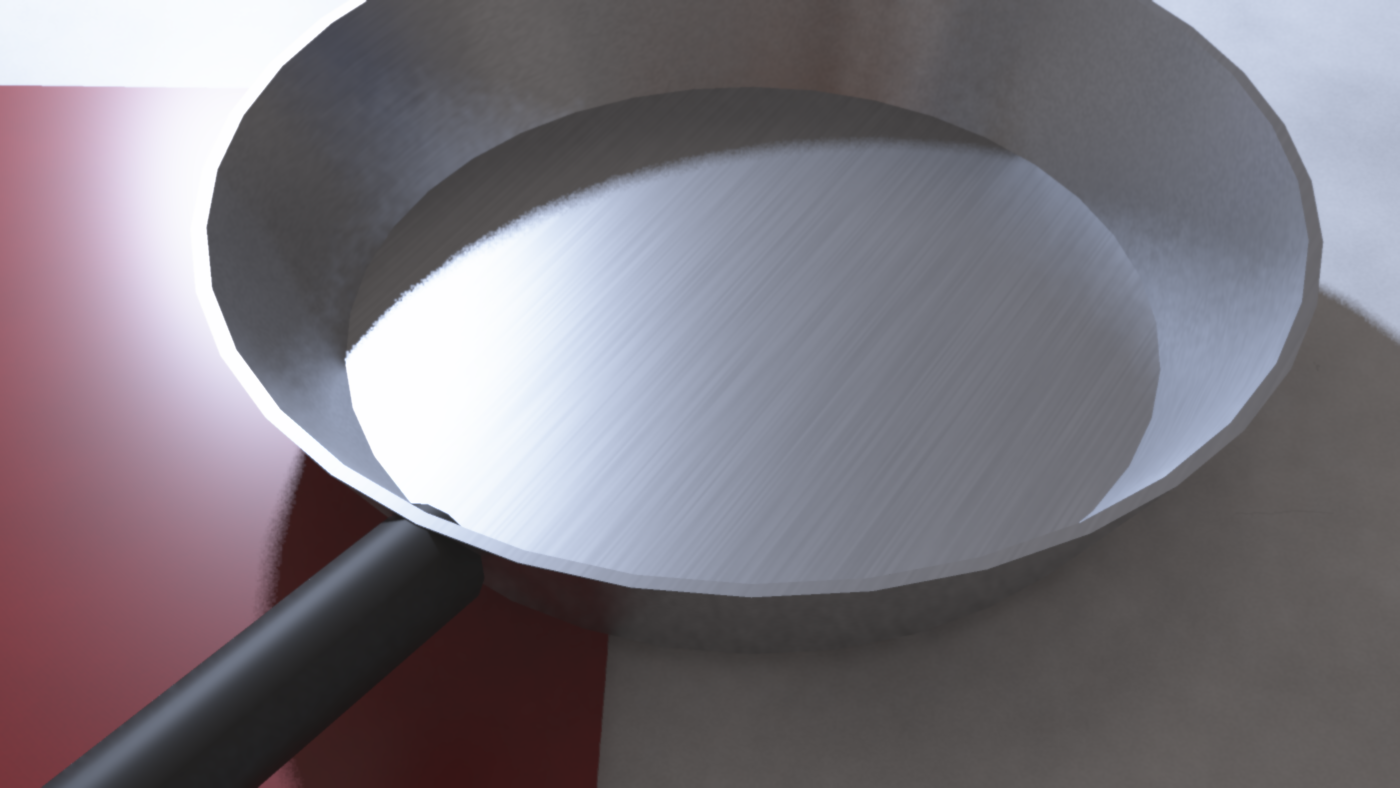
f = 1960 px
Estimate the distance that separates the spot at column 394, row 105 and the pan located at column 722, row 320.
I'd say 10.1 centimeters.
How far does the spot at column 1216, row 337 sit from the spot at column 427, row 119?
Just about 19.9 centimeters.
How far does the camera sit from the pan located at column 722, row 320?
Estimated at 45.3 centimeters.
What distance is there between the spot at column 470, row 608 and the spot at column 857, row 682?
~7.9 centimeters
